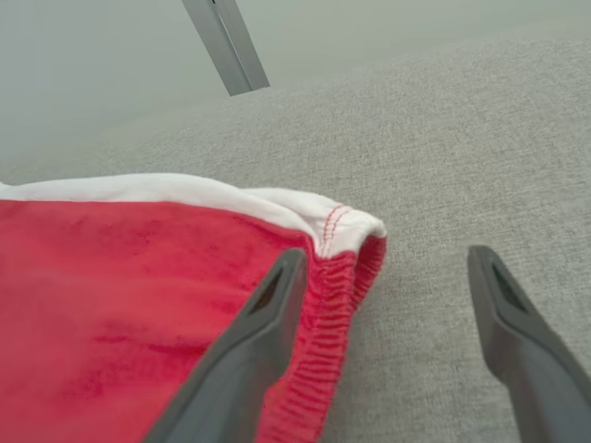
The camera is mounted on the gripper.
**depth from camera for the point at (61,375)**
About 15.7 centimetres

**Compute the depth of the point at (583,283) in camera coordinates.**
About 12.7 centimetres

**Distance between the point at (549,194) and the point at (252,72) please**
About 60.4 centimetres

**How far is the point at (549,194) from me, looking through this camera?**
About 15.9 centimetres

**How far back from the point at (552,75) is the point at (304,108) along the optical axis?**
About 7.3 centimetres

**Does the point at (252,72) or the point at (531,389) sit farther from the camera?**
The point at (252,72)

**How far is the point at (61,375) to the point at (552,75)?**
About 28.8 centimetres

**Kindly provide the distance between the point at (304,108) and the point at (531,389).**
About 26.2 centimetres

